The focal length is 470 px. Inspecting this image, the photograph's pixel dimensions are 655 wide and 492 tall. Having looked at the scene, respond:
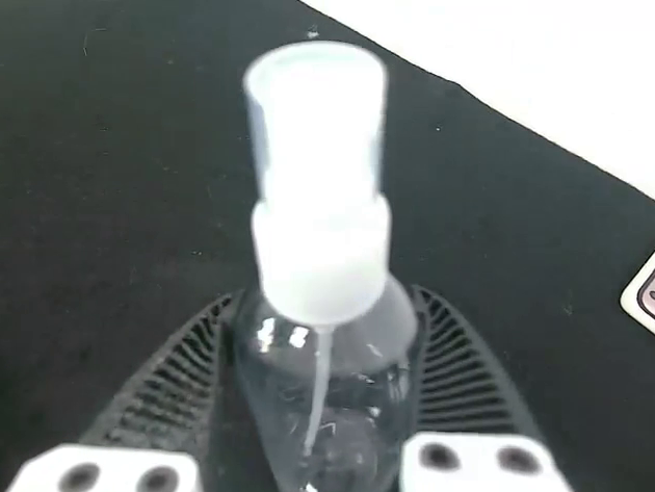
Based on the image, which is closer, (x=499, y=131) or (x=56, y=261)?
(x=56, y=261)

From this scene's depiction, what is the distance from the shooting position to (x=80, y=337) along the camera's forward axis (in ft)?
0.576

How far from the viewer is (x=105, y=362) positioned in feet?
0.563

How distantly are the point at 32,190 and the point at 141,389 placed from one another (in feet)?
0.529

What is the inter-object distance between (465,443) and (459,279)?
0.137 meters

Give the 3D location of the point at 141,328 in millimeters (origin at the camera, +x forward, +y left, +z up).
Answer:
(181, 71, -31)

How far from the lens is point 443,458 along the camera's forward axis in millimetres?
79

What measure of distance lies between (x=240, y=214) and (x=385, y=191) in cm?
7.4

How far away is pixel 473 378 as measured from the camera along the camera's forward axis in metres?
0.097

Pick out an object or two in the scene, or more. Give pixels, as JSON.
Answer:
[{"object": "capped bottle", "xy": [320, 362]}]

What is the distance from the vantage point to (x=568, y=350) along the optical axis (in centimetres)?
19.6

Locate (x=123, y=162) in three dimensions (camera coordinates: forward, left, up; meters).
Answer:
(0.230, 0.100, 0.041)

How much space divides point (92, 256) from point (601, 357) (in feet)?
0.702

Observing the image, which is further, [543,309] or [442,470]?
[543,309]

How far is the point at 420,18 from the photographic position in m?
0.328

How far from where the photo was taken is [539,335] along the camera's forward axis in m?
0.198

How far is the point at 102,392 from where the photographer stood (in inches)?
6.50

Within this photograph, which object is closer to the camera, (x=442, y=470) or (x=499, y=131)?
(x=442, y=470)
